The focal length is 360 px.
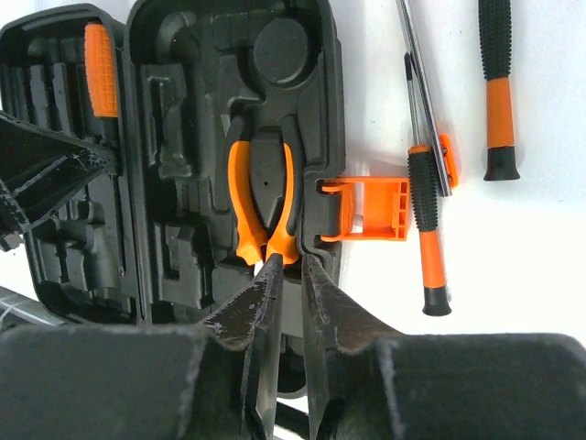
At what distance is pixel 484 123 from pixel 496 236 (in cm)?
6.1

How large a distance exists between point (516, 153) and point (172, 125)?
0.687 ft

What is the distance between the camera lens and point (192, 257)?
0.813 ft

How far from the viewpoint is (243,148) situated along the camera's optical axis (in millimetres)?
222

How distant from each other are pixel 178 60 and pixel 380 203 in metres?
0.177

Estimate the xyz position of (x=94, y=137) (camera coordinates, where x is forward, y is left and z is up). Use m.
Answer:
(0.277, 0.172, 0.061)

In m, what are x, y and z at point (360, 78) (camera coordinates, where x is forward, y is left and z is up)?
(0.203, -0.031, 0.078)

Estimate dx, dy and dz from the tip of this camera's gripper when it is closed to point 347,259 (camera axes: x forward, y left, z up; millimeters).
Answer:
(73, -28, -13)

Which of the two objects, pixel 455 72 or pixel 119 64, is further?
pixel 119 64

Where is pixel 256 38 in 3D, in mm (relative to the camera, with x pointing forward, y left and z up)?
(210, 30, 105)

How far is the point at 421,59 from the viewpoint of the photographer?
18.4 cm

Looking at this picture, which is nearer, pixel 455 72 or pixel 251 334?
pixel 251 334

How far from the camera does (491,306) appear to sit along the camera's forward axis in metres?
0.194

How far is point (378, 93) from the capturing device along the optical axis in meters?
0.200

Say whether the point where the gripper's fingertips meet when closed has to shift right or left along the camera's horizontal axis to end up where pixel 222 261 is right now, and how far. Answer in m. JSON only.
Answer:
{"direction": "left", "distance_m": 0.057}

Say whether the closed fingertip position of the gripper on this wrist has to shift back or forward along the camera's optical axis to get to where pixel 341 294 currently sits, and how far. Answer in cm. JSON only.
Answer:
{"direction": "back", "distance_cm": 5.4}

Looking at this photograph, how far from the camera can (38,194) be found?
21.3 cm

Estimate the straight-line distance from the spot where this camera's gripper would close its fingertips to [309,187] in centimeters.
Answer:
5.7

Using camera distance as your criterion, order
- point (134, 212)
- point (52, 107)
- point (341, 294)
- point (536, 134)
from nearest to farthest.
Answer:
point (341, 294) → point (536, 134) → point (134, 212) → point (52, 107)

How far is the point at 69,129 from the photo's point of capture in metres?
0.284

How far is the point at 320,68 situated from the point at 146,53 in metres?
0.138

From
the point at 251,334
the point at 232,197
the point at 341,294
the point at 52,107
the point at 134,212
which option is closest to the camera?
the point at 251,334

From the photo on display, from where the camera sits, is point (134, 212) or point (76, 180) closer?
point (76, 180)

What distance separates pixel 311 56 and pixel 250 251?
12.4 cm

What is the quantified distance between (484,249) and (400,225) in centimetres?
4.6

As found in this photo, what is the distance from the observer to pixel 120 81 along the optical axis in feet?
0.798

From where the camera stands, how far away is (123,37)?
24.5 centimetres
